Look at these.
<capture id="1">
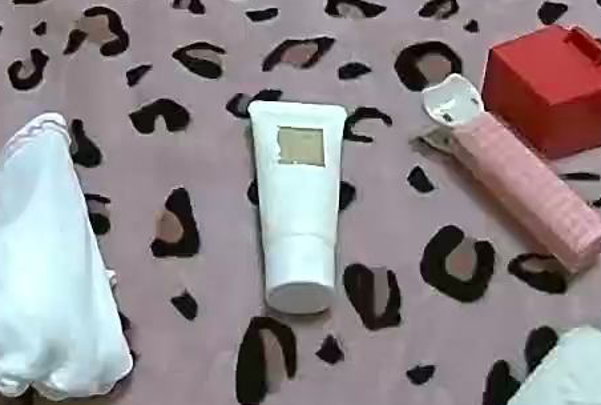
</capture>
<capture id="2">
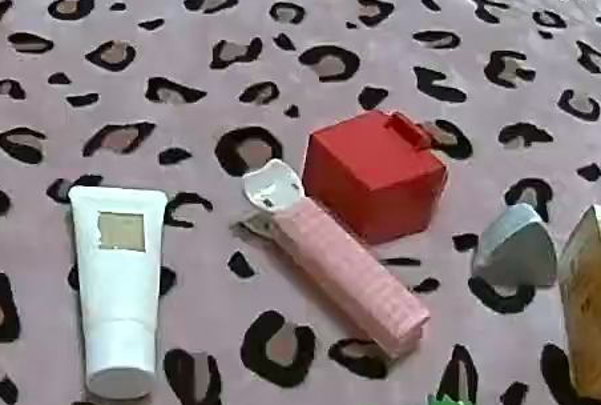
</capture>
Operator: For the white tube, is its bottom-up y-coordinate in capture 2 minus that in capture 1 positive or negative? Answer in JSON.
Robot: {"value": "negative"}
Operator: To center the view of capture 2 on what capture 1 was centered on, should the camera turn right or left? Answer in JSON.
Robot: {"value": "left"}
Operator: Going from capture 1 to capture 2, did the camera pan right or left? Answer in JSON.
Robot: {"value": "right"}
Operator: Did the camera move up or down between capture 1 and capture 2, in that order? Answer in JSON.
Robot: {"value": "up"}
